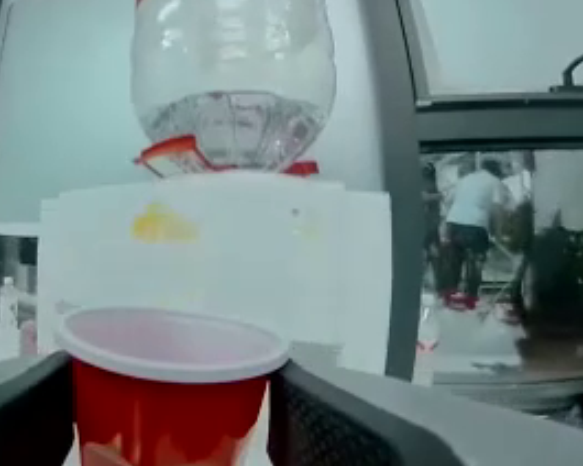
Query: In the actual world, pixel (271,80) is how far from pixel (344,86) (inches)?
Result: 21.9 inches
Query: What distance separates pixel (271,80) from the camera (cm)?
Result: 28.8 centimetres
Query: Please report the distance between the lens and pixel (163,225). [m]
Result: 0.214 metres
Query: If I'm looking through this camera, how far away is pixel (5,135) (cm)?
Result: 97.9 centimetres
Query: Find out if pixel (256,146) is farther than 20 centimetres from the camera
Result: yes
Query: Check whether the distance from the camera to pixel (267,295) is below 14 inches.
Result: yes
